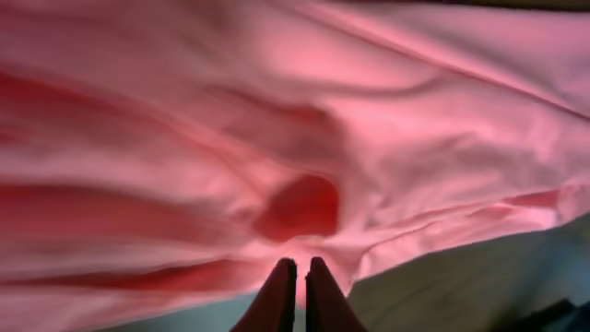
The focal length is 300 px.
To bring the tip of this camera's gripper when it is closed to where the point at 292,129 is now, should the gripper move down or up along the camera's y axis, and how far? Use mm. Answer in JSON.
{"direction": "up", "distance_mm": 54}

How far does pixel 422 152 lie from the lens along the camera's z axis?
0.20m

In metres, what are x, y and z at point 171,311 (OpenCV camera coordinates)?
(-0.081, 0.092, 0.190)

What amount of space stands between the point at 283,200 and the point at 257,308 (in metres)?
0.12

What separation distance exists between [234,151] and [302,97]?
0.148 feet

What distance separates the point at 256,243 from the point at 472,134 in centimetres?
16.8

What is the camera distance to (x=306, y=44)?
0.14 metres

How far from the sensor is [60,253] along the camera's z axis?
145mm

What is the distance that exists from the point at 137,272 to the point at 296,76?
138 mm

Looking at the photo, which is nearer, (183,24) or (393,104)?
(183,24)

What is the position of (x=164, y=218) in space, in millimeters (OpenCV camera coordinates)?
(-70, 27, 156)

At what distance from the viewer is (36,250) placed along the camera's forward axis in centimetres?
14.0

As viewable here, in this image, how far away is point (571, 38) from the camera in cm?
21.0

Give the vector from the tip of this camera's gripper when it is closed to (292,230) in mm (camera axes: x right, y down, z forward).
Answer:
(-2, 5, 91)

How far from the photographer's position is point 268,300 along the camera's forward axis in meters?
0.07

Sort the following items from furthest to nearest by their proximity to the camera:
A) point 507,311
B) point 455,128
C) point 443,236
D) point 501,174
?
1. point 507,311
2. point 443,236
3. point 501,174
4. point 455,128

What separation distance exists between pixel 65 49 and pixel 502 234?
36.2cm

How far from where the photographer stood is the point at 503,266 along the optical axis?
0.36m

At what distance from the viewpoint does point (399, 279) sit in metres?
0.28

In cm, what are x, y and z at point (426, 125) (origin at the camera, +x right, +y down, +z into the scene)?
(8.3, -2.7, 19.4)

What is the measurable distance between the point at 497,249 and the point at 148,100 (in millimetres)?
367

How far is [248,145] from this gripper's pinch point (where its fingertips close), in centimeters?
8.0

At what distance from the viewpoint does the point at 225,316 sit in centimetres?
21.1

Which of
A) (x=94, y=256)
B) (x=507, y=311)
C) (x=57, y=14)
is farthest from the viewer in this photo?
(x=507, y=311)

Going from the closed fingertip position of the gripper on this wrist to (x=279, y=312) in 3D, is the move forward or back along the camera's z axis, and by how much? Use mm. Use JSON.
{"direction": "back", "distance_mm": 34}

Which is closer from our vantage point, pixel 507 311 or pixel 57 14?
pixel 57 14

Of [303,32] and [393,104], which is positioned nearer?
[303,32]
